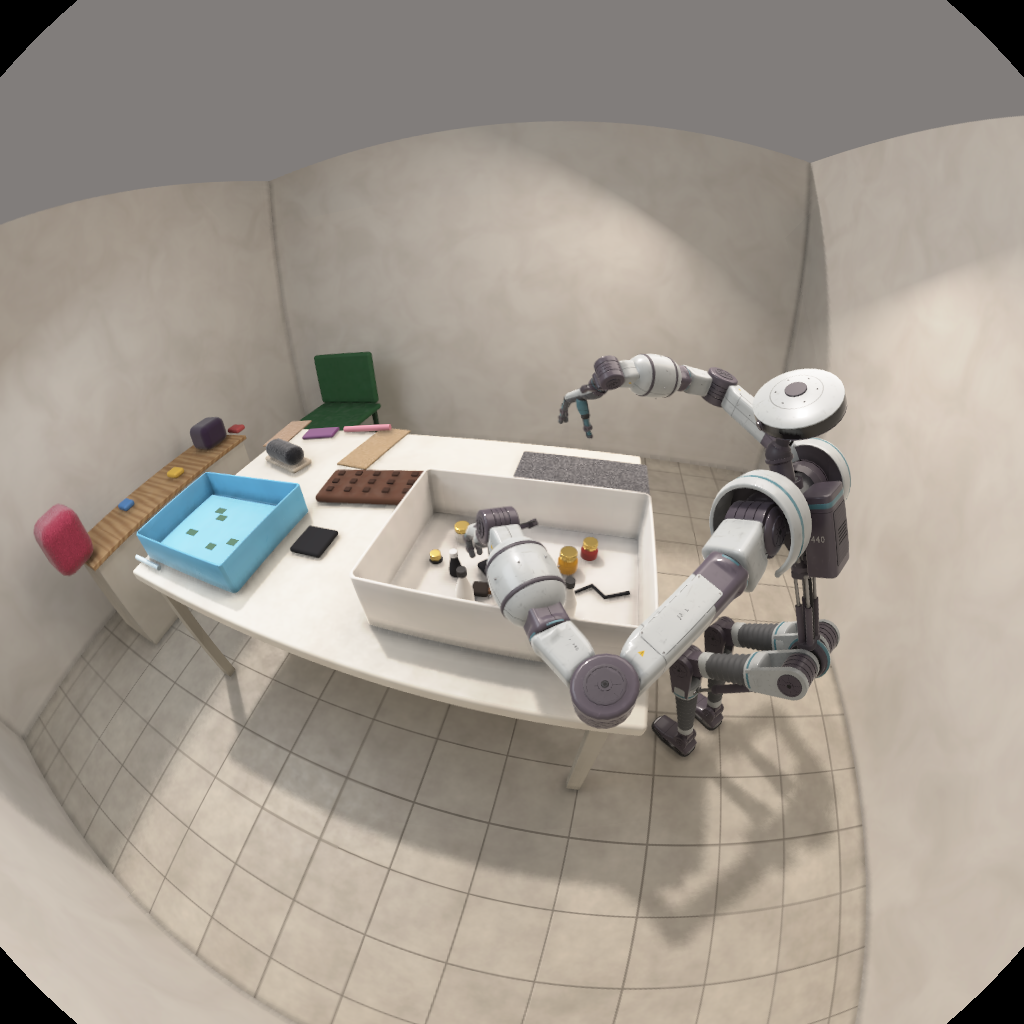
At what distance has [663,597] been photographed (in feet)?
6.864

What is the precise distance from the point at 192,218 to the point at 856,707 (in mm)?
5228

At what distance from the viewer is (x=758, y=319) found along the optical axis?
2.408m

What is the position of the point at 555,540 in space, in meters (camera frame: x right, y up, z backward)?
(0.141, -0.093, -1.309)

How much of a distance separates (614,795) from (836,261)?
3148mm

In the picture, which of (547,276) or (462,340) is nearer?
(547,276)

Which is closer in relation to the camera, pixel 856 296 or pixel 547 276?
pixel 856 296

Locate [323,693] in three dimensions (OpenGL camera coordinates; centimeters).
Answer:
(-88.1, -84.8, -162.0)

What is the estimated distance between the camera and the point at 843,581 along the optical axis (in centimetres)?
165.5

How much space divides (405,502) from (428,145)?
2908 millimetres

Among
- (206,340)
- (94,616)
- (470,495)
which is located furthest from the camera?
(206,340)

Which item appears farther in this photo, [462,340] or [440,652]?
[462,340]

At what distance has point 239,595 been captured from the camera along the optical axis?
1102mm

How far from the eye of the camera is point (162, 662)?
1.610 metres

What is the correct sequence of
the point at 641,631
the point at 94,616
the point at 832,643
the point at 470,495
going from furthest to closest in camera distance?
1. the point at 94,616
2. the point at 470,495
3. the point at 832,643
4. the point at 641,631

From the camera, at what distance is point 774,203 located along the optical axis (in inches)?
72.59

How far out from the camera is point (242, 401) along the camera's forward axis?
2.960 metres

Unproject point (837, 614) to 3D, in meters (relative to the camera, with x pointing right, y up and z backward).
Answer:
(1.772, -0.558, -1.655)

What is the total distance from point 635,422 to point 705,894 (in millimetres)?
3149

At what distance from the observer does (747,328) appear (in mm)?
2476

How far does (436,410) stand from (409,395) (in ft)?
0.952

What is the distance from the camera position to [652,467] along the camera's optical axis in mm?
3211

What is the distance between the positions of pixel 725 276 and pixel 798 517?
8.403 ft
